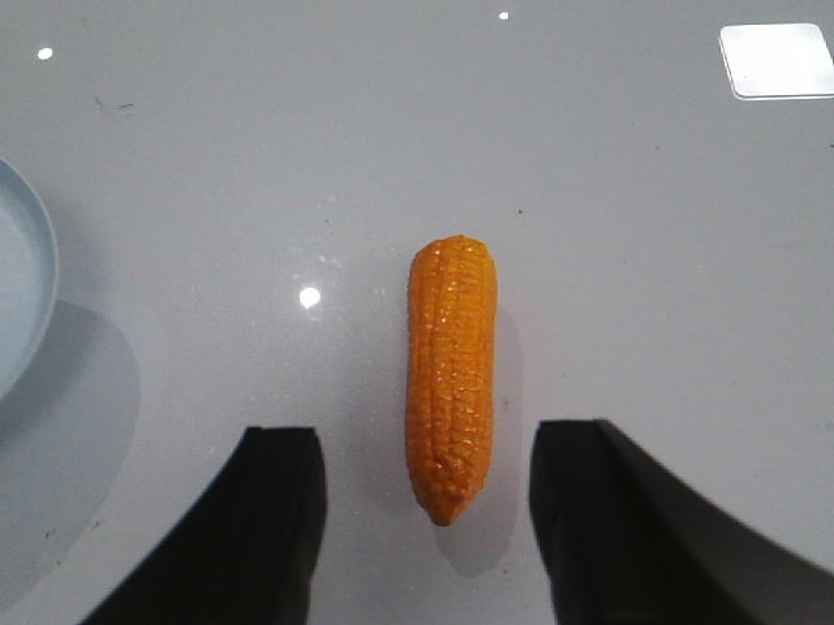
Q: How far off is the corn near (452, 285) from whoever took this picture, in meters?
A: 0.286
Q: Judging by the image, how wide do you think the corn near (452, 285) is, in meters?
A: 0.036
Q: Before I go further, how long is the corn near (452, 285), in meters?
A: 0.127
